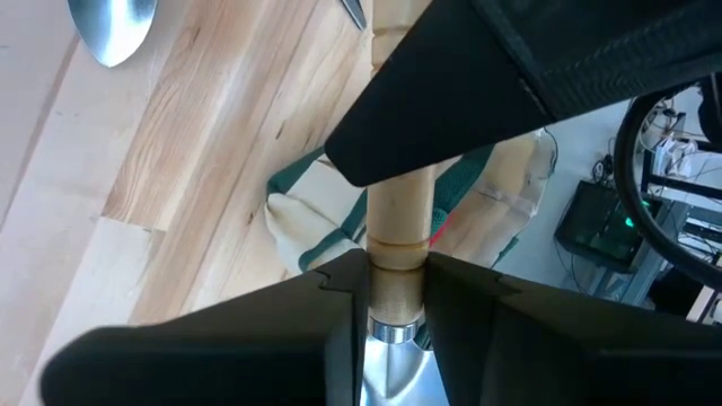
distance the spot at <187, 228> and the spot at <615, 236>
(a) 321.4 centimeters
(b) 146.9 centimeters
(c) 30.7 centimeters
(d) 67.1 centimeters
(a) 321.4 centimeters

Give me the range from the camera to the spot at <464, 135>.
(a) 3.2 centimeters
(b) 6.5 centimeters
(b) 6.5 centimeters

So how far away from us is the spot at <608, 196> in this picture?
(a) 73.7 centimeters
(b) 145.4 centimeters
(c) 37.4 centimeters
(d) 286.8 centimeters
(d) 286.8 centimeters

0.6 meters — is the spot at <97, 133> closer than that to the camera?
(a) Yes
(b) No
(a) Yes

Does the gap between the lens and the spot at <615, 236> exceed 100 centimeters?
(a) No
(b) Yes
(b) Yes

